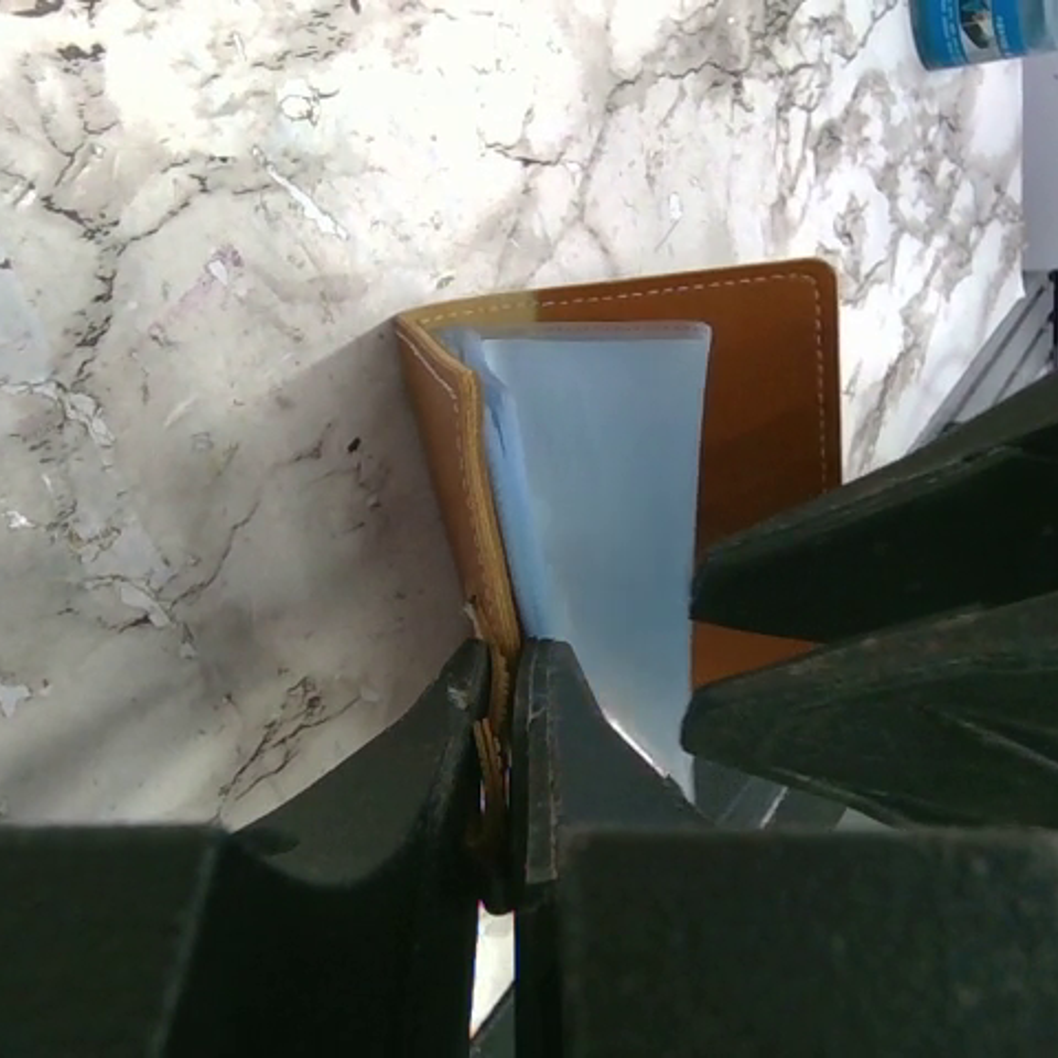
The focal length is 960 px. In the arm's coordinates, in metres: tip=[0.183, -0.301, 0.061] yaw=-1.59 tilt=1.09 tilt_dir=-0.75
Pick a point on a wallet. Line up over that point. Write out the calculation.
Wallet: pixel (763, 307)
Where the gripper would land: (294, 612)
Offset right in the picture: about 0.061 m
Offset up in the picture: about 0.057 m
Picture right, in the arm's axes = (cos(yaw), sin(yaw)) = (cos(-1.59), sin(-1.59)) = (-0.019, -1.000)
Picture up, in the arm's axes = (-sin(yaw), cos(yaw)) = (1.000, -0.019)
Move = offset right * picture right + offset up * picture up = 0.061 * (-0.019, -1.000) + 0.057 * (1.000, -0.019) = (0.056, -0.062) m
New position = tip + move = (0.183, -0.301) + (0.056, -0.062) = (0.239, -0.363) m
Distance to move = sqrt(0.056^2 + (-0.062)^2) = 0.084 m
Already lined up (within 0.02 m)? 0.084 >= 0.02, so no
